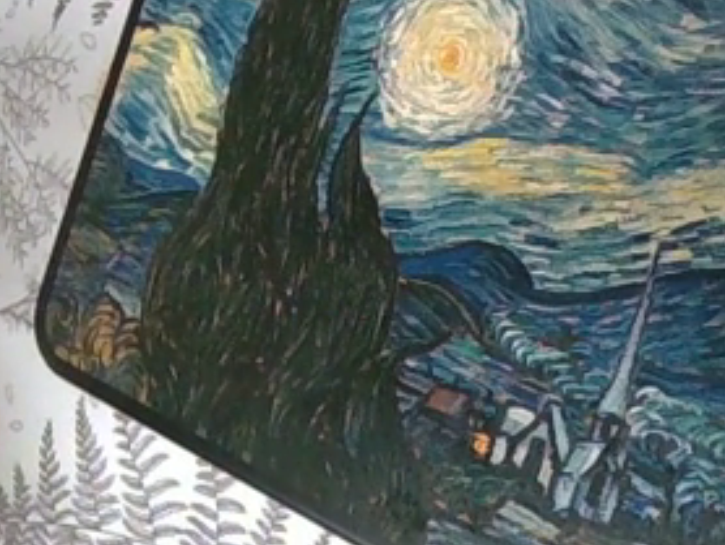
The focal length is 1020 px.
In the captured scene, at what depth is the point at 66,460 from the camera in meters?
0.360

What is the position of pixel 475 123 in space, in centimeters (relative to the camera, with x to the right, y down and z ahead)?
(2.0, -2.6, 18.1)

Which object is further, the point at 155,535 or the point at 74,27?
the point at 74,27

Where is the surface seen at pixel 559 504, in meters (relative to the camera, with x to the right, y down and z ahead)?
(0.032, 0.038, 0.163)

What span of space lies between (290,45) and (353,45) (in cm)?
1.6

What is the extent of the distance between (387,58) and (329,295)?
0.150 feet

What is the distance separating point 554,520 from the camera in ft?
0.536

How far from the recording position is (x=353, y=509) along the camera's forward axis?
0.187 m

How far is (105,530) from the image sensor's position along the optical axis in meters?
0.345

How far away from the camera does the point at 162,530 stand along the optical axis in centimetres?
33.1

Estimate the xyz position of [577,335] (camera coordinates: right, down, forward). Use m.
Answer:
(0.036, 0.010, 0.165)

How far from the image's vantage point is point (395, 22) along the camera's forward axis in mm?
194

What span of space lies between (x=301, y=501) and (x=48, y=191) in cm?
22.4

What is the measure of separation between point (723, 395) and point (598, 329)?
0.91 inches

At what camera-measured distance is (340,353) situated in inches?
7.56

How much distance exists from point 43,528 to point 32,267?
9.1 centimetres

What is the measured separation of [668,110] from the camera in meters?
0.160

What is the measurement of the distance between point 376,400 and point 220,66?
80 mm

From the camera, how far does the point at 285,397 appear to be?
198mm
